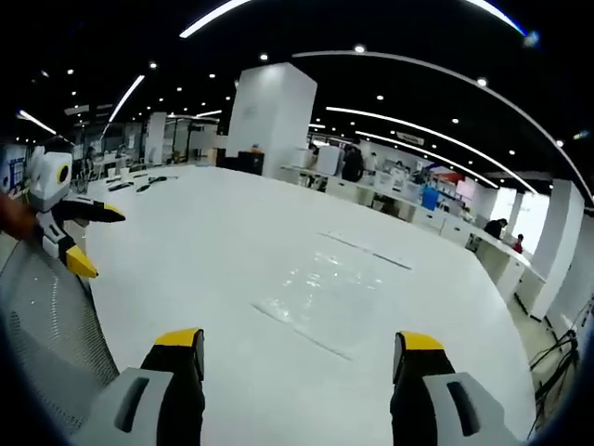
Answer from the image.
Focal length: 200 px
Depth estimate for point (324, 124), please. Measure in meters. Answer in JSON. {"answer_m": 5.42}
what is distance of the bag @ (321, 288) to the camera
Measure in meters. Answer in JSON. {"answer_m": 0.35}
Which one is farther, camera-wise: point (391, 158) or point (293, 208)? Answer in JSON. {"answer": "point (391, 158)"}
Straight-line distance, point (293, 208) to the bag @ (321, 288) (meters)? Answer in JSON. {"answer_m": 0.48}
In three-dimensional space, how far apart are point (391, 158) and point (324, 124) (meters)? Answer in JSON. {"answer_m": 2.42}
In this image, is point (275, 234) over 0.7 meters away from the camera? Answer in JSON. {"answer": false}
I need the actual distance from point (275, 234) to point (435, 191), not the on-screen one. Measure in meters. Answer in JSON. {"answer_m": 2.41}
